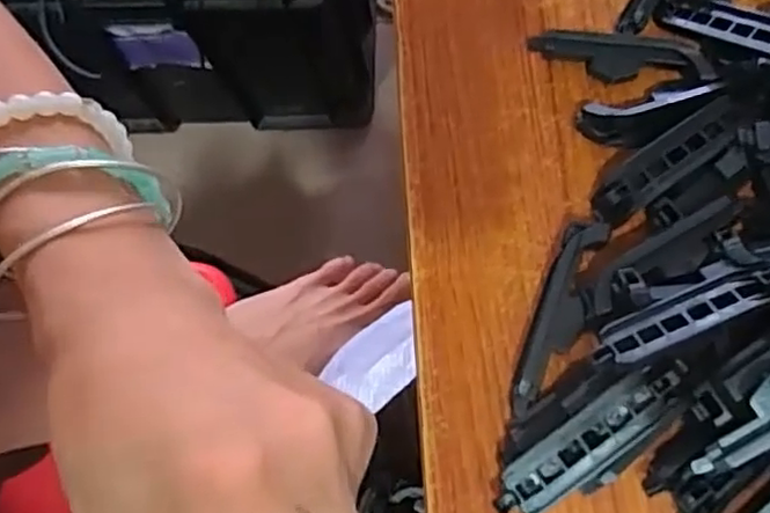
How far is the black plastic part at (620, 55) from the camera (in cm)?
30.5
